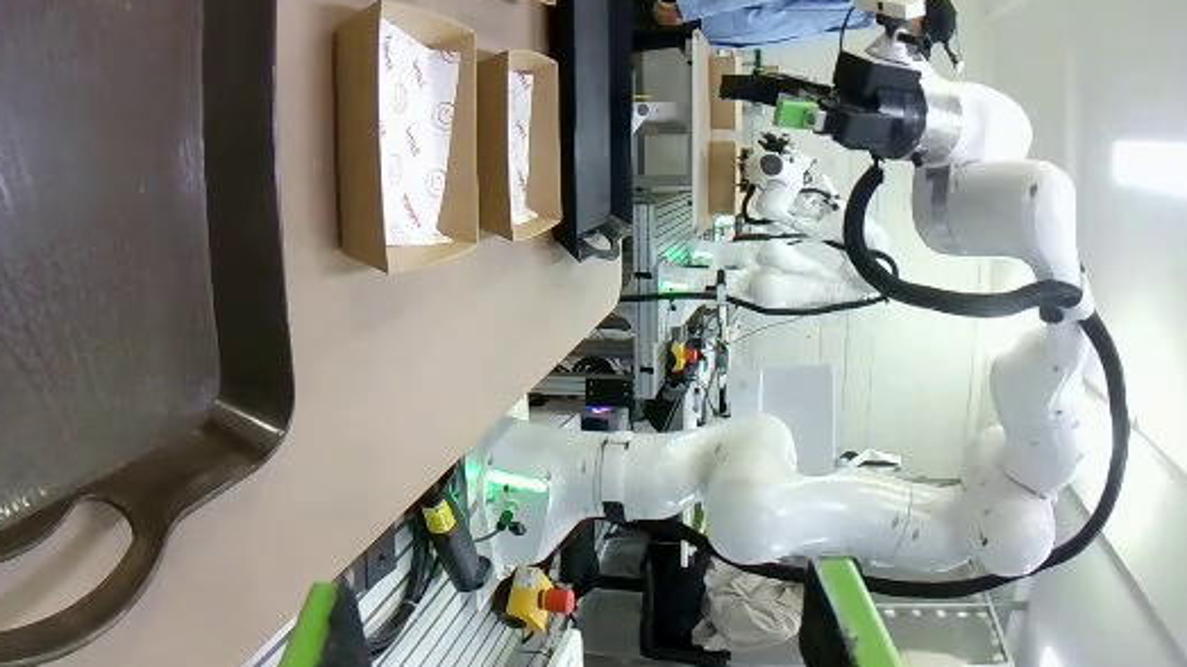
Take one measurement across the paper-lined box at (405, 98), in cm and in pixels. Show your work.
Physical span ≈ 15.6 cm
Edge pixels: (404, 5), (408, 268)
Span in the image = sqrt((408 - 404)^2 + (268 - 5)^2) = 263 px
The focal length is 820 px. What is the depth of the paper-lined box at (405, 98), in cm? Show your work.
Distance = focal length * physical span / span in the image = 820 * 15.6 / 263 = 48.6 cm
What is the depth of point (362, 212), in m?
0.421
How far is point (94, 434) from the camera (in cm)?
25.1
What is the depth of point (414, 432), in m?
0.527
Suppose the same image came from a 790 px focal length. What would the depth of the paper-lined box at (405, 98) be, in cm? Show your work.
Distance = focal length * physical span / span in the image = 790 * 15.6 / 263 = 46.9 cm
